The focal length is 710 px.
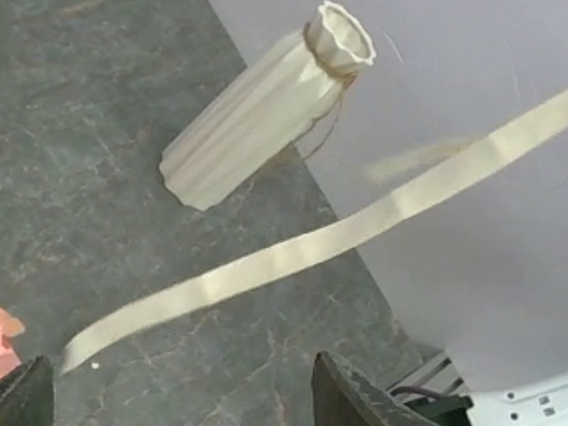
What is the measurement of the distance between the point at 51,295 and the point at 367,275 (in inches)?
18.59

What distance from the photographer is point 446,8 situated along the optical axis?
2.933ft

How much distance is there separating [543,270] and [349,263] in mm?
226

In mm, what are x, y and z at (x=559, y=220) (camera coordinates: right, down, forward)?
(313, 11, 857)

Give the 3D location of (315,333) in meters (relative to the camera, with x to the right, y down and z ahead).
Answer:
(0.034, 0.135, 0.787)

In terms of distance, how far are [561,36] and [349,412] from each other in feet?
2.63

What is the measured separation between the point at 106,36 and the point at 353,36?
1.003 feet

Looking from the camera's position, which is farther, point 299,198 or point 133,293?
point 299,198

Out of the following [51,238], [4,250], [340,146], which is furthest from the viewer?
[340,146]

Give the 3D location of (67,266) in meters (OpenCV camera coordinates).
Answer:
(-0.189, 0.047, 0.595)

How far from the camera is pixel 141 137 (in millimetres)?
758

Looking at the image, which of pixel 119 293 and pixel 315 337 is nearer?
pixel 119 293

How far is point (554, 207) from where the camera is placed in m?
0.86

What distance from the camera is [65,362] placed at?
520 mm

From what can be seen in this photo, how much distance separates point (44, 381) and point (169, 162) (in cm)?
61.8

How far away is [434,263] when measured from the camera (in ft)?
3.09

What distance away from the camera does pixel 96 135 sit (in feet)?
2.33

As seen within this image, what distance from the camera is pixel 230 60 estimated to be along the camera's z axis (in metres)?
0.98

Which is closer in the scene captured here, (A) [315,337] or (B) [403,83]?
(A) [315,337]

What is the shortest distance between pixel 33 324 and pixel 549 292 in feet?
2.00

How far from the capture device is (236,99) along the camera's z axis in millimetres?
680

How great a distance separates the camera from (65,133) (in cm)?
68.0

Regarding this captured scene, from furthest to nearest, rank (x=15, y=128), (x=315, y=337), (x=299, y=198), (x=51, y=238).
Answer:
(x=299, y=198) > (x=315, y=337) > (x=15, y=128) > (x=51, y=238)
